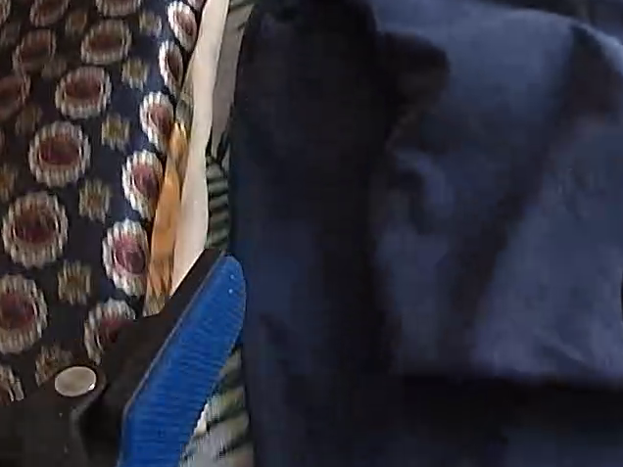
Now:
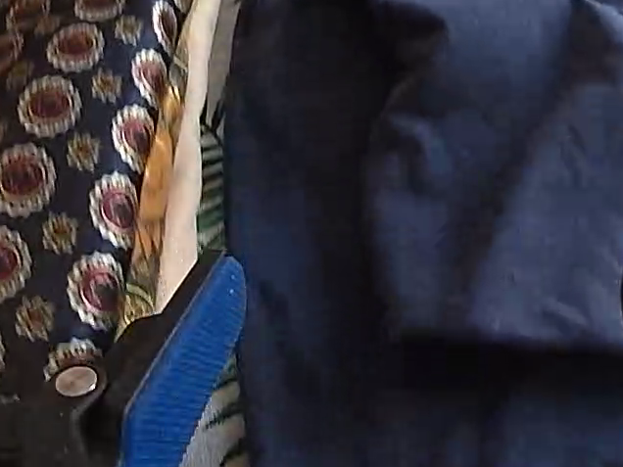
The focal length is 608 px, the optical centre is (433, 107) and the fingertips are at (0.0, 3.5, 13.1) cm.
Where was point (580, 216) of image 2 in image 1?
[580, 251]
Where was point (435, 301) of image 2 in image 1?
[437, 338]
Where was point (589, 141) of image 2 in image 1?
[589, 175]
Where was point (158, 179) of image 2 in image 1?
[166, 218]
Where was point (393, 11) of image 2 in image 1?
[395, 43]
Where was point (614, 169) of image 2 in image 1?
[614, 203]
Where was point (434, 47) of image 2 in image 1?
[436, 81]
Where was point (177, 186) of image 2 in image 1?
[185, 222]
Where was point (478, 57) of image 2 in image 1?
[479, 85]
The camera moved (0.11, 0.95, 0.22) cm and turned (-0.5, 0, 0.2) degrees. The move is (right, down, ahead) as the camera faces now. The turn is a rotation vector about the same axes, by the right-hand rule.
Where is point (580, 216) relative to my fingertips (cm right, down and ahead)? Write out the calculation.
Same point in image 1: (580, 251)
Lens distortion: too large to triangulate
Depth ≈ 17.5 cm
Right of the camera ≈ 4.4 cm
Down from the camera ≈ 3.2 cm
Offset = (right, down, depth) - fingertips = (4.4, 3.2, 17.5) - (0.0, 3.5, 13.1) = (4.4, -0.3, 4.4) cm
Would closing now pinch that exact spot? no
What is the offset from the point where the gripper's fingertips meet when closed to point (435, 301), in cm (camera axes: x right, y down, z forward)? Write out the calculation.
Same point in image 1: (437, 338)
Lens distortion: too large to triangulate
Depth ≈ 14.9 cm
Right of the camera ≈ 0.1 cm
Down from the camera ≈ 4.9 cm
Offset = (right, down, depth) - fingertips = (0.1, 4.9, 14.9) - (0.0, 3.5, 13.1) = (0.1, 1.4, 1.8) cm
Would closing now pinch that exact spot? no
